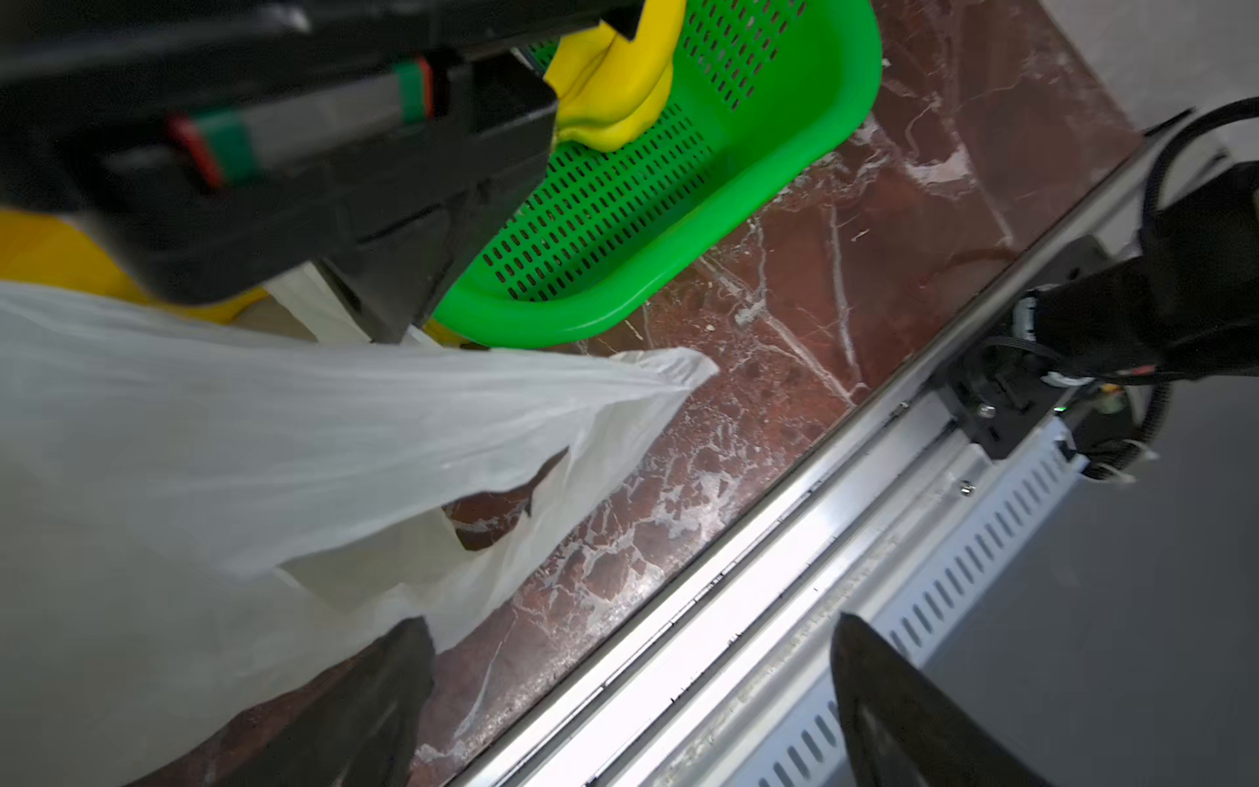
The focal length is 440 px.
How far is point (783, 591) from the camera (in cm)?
26.2
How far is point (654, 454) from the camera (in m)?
0.259
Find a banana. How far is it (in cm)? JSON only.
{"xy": [600, 102], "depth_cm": 22.7}
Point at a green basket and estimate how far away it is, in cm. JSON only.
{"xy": [776, 63], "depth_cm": 25.6}
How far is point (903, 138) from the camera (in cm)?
34.4
